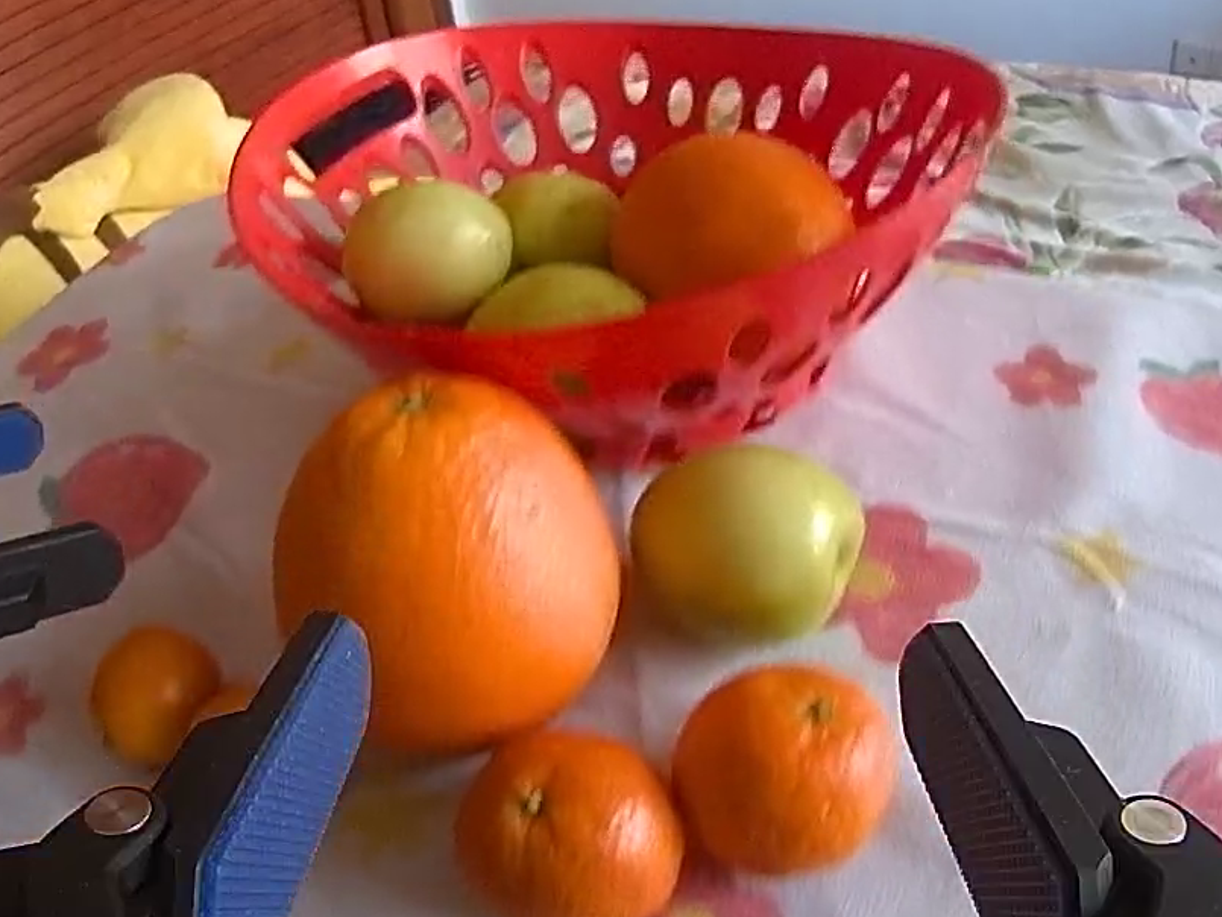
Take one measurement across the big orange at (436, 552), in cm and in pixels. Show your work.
Actual span ≈ 7.8 cm
Edges: (331, 420), (561, 707)
Apparent span = √((561 - 331)² + (707 - 420)²) = 368 px
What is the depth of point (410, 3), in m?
2.147
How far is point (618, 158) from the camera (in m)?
0.390
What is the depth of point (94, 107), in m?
0.861
